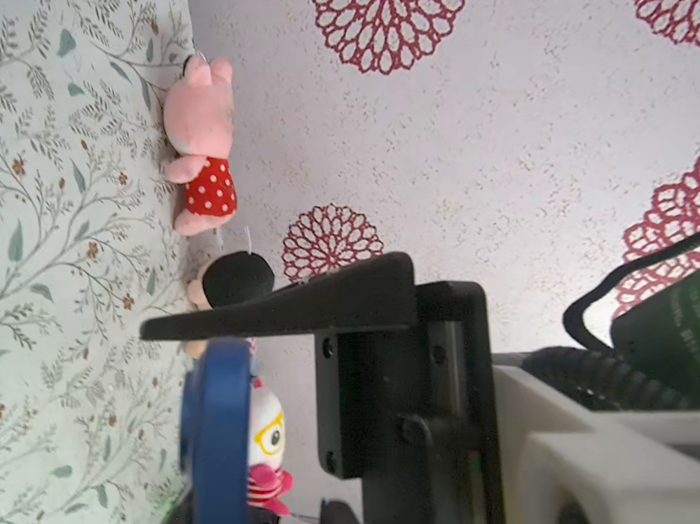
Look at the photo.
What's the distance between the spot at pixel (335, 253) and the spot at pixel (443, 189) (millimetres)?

Roughly 189 millimetres.

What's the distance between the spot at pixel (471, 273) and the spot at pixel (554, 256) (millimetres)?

Roughly 112 millimetres.

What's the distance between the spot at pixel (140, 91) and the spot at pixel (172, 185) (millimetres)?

Roughly 115 millimetres.

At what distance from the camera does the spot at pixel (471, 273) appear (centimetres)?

Roughly 76.1 centimetres.

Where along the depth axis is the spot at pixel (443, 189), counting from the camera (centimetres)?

The depth is 73.1 centimetres.

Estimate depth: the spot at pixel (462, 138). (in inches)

The depth is 27.9 inches.

